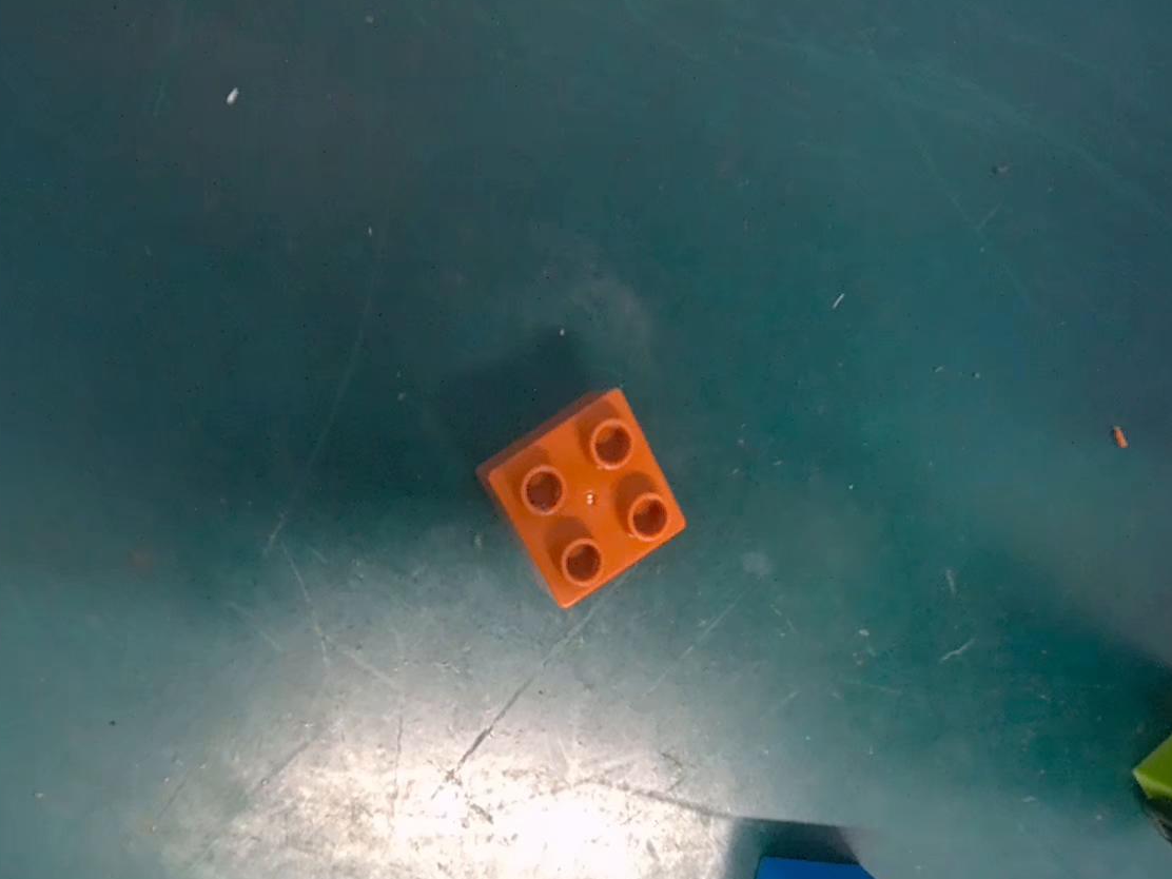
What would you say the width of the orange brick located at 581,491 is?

3.1 centimeters

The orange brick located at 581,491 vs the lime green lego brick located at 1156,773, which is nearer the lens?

the orange brick

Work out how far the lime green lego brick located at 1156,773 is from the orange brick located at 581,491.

18.9 centimeters

